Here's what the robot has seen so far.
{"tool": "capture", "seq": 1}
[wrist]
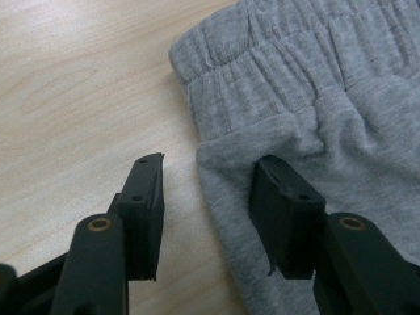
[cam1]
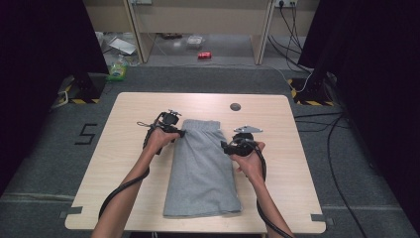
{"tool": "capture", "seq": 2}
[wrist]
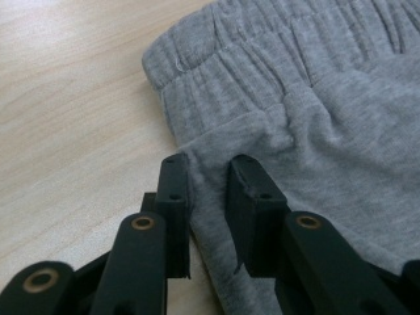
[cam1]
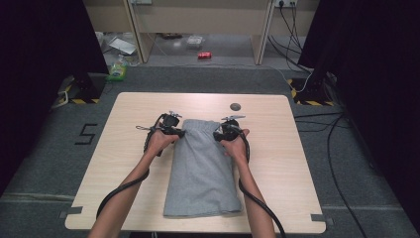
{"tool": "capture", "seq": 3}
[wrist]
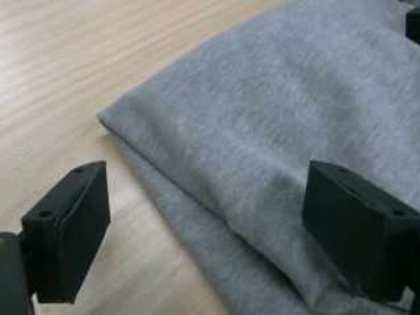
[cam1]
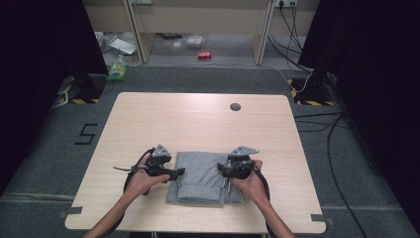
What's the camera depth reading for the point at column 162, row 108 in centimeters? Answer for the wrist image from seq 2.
approx. 12.2cm

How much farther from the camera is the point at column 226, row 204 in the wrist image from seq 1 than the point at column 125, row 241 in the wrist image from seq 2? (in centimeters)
3.4cm

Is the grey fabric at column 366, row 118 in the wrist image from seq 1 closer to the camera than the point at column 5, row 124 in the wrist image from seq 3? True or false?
true

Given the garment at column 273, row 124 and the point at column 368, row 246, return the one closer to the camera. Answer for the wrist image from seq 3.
the point at column 368, row 246

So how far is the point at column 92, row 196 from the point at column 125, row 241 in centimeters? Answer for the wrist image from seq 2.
approx. 6.0cm

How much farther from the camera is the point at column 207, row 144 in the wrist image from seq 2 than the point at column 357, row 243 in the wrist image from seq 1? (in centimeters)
3.4cm

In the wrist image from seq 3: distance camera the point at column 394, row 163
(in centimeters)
approx. 12.4cm

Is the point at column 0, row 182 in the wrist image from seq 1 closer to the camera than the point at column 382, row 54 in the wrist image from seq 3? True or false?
true

